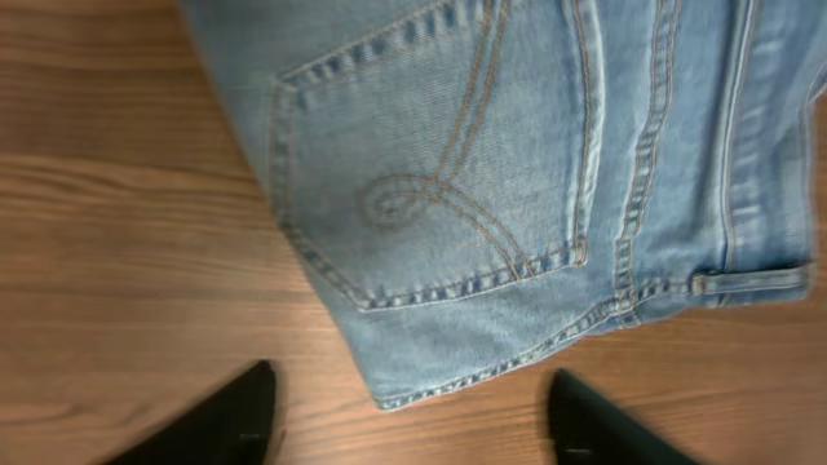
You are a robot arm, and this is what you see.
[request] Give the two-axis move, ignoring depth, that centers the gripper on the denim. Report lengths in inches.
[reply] 2.5 inches to the right / 0.4 inches up
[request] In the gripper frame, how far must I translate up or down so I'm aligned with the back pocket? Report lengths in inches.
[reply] 1.2 inches up
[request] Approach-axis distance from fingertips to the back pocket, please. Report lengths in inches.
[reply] around 5.8 inches
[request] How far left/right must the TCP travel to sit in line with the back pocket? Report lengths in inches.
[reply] 0.5 inches to the right
